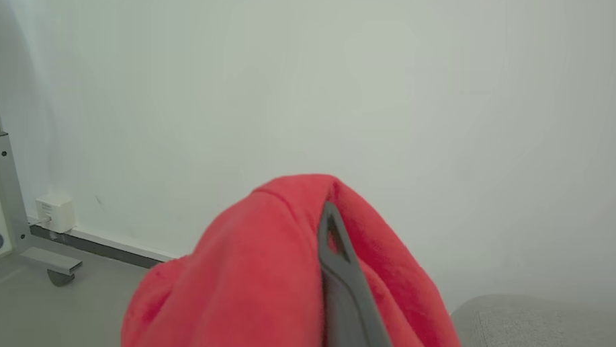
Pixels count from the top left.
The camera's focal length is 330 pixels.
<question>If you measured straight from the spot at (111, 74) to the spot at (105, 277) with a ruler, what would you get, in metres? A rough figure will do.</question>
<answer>0.53</answer>
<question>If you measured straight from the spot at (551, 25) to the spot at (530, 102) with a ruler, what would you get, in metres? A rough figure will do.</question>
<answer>0.12</answer>
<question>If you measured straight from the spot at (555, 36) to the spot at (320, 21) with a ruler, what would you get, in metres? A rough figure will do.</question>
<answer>0.40</answer>
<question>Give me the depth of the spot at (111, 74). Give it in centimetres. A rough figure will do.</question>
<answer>79</answer>
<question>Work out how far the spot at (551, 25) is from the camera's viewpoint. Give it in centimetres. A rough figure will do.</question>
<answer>52</answer>
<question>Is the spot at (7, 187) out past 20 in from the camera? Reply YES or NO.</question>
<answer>YES</answer>
